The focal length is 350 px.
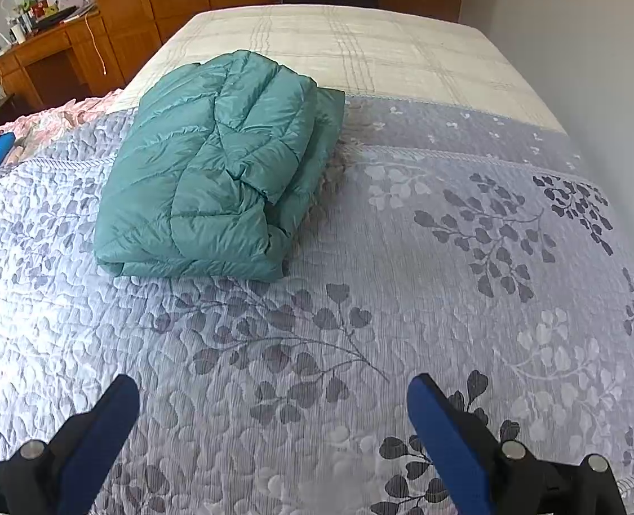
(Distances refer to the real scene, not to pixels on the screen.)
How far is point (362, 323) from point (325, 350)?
0.05m

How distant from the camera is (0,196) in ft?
1.33

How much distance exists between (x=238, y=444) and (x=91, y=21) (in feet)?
9.29

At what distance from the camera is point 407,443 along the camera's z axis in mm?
267

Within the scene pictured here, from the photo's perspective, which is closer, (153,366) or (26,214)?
(153,366)

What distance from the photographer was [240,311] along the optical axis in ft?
1.08

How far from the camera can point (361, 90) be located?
63.3cm

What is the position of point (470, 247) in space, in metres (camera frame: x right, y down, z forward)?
(0.191, -0.016, 0.402)

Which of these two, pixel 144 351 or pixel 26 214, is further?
pixel 26 214

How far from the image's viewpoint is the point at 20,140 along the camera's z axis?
1144 millimetres

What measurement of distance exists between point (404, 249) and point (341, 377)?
0.17m

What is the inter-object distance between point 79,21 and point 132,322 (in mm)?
2751

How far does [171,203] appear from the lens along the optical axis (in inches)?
10.87

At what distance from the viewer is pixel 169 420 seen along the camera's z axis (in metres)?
0.27

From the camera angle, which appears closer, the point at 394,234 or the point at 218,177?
the point at 218,177

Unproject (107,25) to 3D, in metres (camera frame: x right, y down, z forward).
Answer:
(-1.409, -1.736, 1.734)

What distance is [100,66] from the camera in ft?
6.58

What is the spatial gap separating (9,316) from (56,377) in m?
0.13

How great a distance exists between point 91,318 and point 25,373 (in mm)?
110

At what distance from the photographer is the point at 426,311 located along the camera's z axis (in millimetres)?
347

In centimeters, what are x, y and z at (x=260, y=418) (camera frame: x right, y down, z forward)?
(-4.7, 14.0, 27.6)
